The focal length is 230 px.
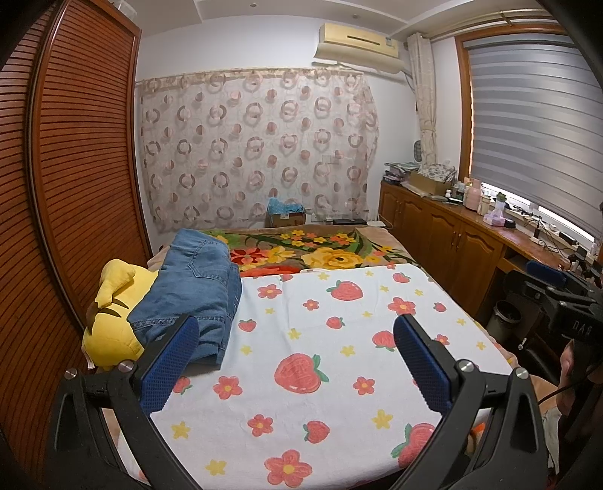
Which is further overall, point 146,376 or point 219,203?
point 219,203

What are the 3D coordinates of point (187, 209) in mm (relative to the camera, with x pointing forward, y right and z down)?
(2110, -1074, -421)

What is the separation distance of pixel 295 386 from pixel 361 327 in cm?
18.6

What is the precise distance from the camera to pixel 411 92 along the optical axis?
75.19 inches

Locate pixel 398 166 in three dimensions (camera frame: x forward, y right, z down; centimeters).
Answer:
(204.8, 102.3, -84.2)

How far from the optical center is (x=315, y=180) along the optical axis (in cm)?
222.6

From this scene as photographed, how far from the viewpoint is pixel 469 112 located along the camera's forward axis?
1365mm

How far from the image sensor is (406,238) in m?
2.01

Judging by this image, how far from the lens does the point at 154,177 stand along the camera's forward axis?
1.90m

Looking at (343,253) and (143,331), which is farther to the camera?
(343,253)

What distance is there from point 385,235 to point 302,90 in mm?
1546

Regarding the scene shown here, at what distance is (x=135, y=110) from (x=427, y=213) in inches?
112.78

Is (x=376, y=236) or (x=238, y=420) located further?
(x=376, y=236)

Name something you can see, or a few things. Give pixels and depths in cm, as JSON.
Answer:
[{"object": "yellow plush toy", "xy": [109, 332], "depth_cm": 44.7}, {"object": "white strawberry-and-flower sheet", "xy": [302, 332], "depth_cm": 42.7}, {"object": "brown floral blanket", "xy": [324, 253], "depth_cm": 134.4}]

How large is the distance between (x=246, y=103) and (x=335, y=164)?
1.06 m

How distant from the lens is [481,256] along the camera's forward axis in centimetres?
117.0

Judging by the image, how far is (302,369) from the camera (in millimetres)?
348

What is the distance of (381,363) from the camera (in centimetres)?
35.0
